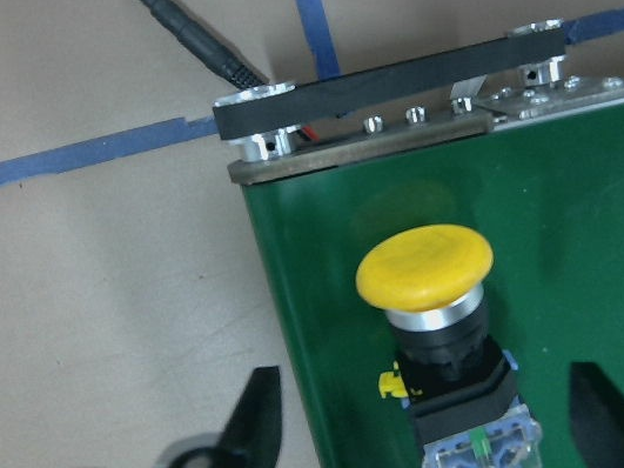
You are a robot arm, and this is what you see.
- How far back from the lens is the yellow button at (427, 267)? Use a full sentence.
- Seen from the camera, the yellow button at (427, 267) lies at a depth of 15.7 cm.
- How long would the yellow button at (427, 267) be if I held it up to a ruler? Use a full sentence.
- Tip to tip, the yellow button at (427, 267) measures about 4.1 cm.
